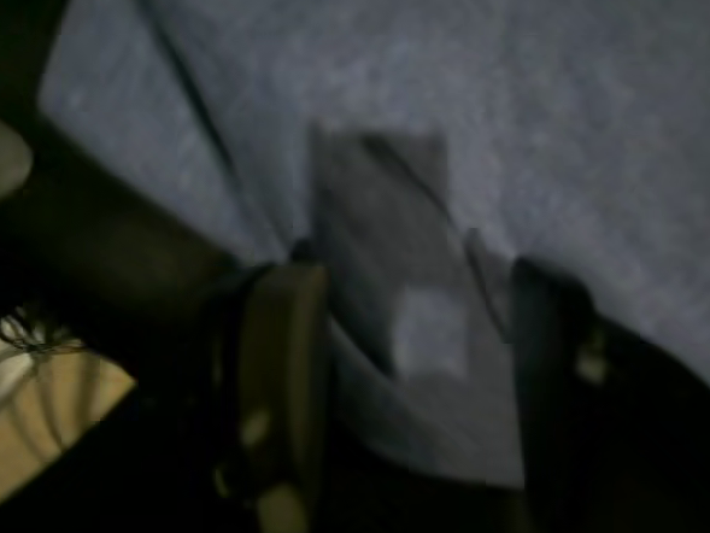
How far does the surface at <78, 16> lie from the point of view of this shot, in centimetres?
19.1 cm

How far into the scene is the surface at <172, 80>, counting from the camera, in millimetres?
195 mm

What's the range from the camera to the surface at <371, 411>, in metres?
0.208 m

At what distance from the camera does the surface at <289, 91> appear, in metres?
0.197 m

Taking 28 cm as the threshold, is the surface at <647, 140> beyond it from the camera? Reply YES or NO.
NO

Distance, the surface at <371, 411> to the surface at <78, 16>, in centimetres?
14.0 cm

